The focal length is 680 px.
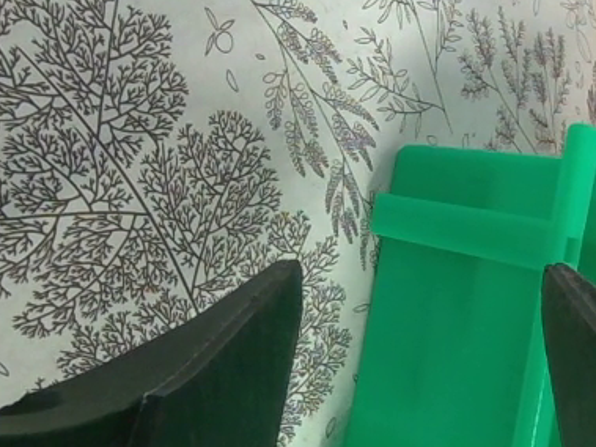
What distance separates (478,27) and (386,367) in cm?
13.5

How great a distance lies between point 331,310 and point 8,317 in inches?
3.83

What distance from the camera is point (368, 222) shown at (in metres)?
0.235

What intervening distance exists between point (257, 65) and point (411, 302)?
91mm

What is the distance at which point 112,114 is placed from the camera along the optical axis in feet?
0.574

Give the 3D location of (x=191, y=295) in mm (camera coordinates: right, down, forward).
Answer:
(-28, 19, 196)

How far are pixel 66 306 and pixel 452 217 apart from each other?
10.9 centimetres

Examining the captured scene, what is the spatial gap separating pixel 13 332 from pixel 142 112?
0.059 m

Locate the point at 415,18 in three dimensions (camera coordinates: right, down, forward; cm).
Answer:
(4.2, -7.3, 23.4)

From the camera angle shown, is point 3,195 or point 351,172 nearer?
point 3,195

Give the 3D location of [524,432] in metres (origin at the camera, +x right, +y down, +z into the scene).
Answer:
(0.063, 0.058, 0.182)

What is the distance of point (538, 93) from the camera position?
289mm

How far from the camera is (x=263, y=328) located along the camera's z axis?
123mm

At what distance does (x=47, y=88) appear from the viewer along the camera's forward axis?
0.165 metres

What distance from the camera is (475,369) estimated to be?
7.89 inches

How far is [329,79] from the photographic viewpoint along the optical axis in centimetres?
21.5

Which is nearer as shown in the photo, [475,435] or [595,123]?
[475,435]

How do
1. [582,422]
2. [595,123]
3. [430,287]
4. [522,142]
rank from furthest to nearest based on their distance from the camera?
[595,123], [522,142], [430,287], [582,422]

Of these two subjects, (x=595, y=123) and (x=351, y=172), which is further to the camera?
(x=595, y=123)

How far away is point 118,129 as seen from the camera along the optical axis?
177 millimetres

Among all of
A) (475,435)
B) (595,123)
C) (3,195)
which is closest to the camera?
(3,195)

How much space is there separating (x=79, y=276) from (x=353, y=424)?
111 millimetres

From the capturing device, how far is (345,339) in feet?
0.772
